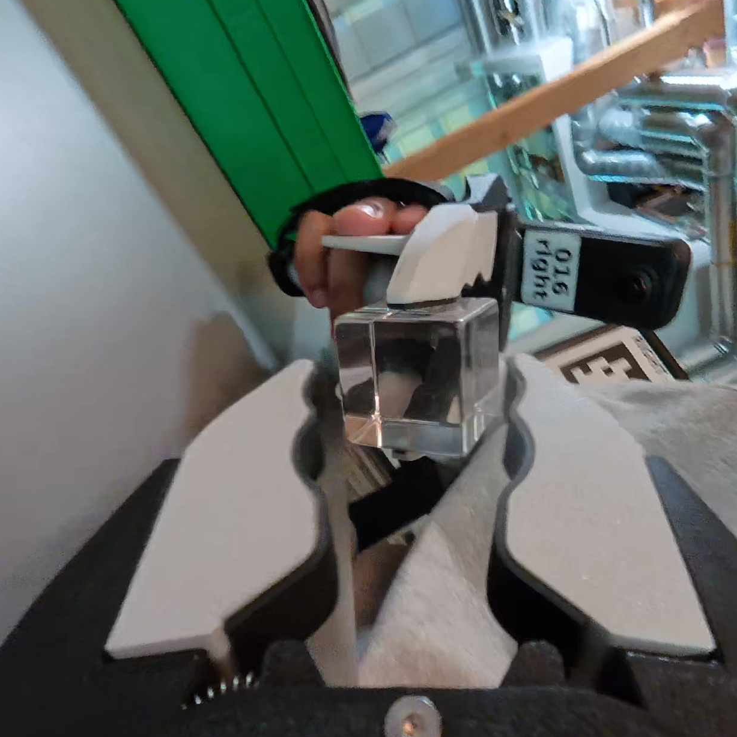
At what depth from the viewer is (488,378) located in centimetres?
14.2

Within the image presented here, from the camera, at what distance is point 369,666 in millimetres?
224

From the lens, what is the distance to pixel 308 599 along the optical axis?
7.0cm

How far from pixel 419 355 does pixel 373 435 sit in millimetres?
28

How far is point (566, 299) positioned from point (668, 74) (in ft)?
10.391

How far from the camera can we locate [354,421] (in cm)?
14.2

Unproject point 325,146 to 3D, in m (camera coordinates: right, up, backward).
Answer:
(-0.025, 0.151, -0.351)

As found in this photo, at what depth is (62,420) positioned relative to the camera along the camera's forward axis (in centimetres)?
12.7

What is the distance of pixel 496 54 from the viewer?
5.017 meters

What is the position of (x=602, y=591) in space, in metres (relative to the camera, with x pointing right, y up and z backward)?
(0.033, -0.031, -0.062)

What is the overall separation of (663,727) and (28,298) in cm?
15.8

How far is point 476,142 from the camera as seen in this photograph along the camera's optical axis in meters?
2.714

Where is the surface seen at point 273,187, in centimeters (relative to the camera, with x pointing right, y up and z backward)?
(-6.3, 12.8, -36.7)

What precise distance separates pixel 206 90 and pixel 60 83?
14.7 cm

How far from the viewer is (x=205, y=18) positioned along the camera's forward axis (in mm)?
321

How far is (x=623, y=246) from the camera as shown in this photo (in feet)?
0.729
